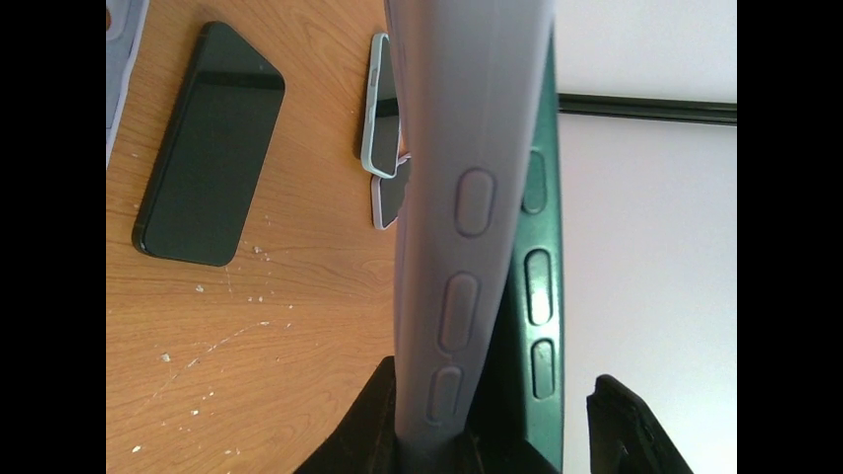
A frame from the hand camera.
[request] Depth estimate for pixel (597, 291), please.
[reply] Roughly 28 inches.
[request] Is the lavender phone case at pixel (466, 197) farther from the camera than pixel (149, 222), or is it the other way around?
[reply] Pixel (149, 222) is deeper.
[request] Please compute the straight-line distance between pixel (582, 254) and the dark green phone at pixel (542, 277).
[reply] It comes to 30 inches.
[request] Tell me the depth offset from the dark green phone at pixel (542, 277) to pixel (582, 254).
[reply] by 27 inches
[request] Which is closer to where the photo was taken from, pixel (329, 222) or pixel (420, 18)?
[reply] It's pixel (420, 18).
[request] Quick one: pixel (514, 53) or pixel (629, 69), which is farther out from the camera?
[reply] The more distant is pixel (629, 69).
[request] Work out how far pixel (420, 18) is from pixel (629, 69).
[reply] Roughly 29 inches in a straight line.
